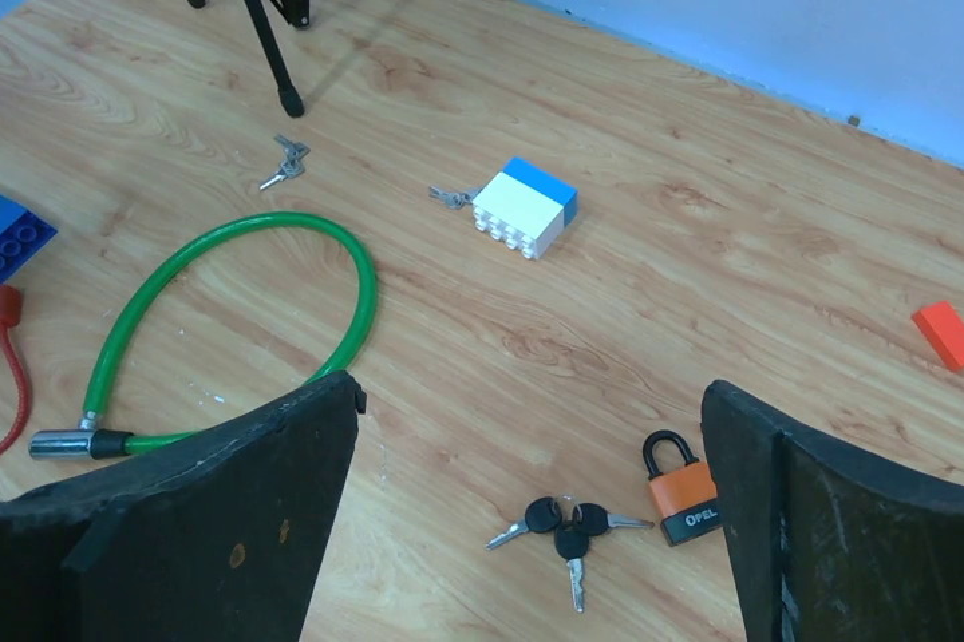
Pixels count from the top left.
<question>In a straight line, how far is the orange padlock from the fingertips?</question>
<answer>Around 25.7 cm, I'd say.</answer>
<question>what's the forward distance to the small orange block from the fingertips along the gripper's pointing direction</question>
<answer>The small orange block: 18.3 cm.</answer>
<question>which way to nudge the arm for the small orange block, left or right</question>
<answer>Right, I think.</answer>
